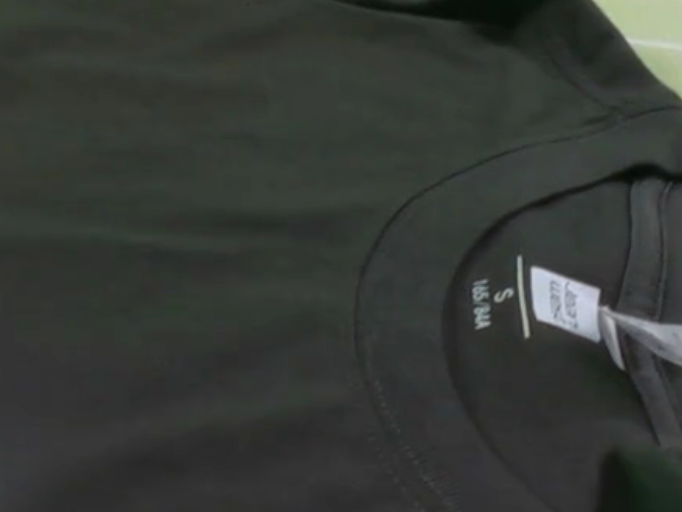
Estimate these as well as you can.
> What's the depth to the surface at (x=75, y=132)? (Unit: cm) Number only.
38.7
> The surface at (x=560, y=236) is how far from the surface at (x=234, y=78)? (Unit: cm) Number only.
11.0
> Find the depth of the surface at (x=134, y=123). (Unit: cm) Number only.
39.7
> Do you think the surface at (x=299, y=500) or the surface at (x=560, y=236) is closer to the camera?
surface at (x=299, y=500)
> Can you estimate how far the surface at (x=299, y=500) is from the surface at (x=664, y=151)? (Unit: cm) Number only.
19.0
